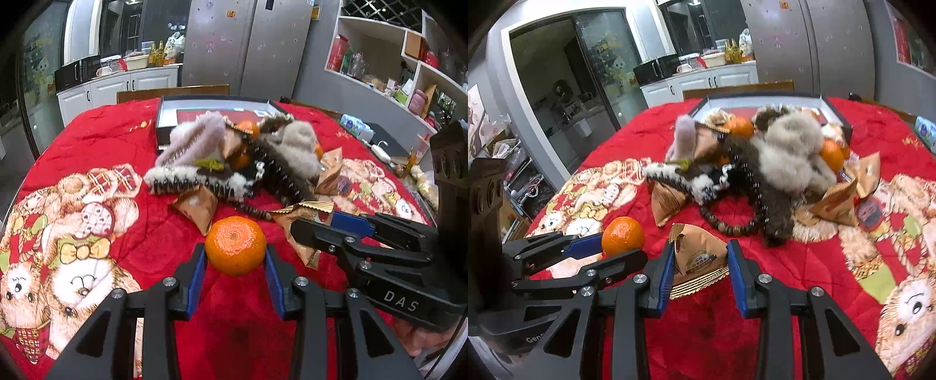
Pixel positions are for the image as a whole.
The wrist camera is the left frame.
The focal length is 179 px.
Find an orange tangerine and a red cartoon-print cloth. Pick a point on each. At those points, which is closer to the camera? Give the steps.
Orange tangerine: pixel (236, 249), depth ≈ 9.8 cm
Red cartoon-print cloth: pixel (88, 205), depth ≈ 17.4 cm
Depths: 9.8 < 17.4
Closer to the camera: orange tangerine
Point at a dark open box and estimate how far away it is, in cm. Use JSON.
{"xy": [216, 106], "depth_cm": 43.6}
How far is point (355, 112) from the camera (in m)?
0.82
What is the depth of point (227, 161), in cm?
21.5
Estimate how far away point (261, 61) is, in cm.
101.5
